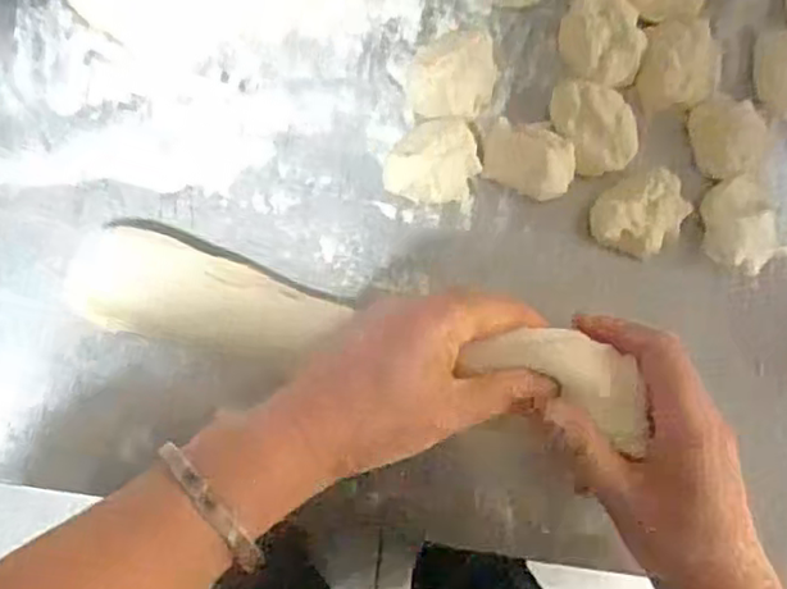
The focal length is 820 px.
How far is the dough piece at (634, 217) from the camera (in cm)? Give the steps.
Edge pixels: (593, 239), (680, 180)
Physical span ≈ 5.6 cm
Span in pixels = sqrt((680 - 593)^2 + (239 - 180)^2) = 105 px
Depth = focal length * physical span / span in pixels = 820 * 5.6 / 105 = 43.7 cm
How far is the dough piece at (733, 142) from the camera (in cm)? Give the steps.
Edge pixels: (723, 93), (723, 180)
Physical span ≈ 4.6 cm
Span in pixels = 180 - 93 = 87 px
Depth = focal length * physical span / span in pixels = 820 * 4.6 / 87 = 43.4 cm
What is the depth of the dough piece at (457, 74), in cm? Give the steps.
Edge pixels: (406, 74), (499, 74)
Physical span ≈ 4.9 cm
Span in pixels = 499 - 406 = 93 px
Depth = focal length * physical span / span in pixels = 820 * 4.9 / 93 = 43.2 cm
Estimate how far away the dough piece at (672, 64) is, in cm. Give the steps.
Edge pixels: (678, 18), (678, 109)
Physical span ≈ 4.8 cm
Span in pixels = 109 - 18 = 91 px
Depth = focal length * physical span / span in pixels = 820 * 4.8 / 91 = 43.3 cm
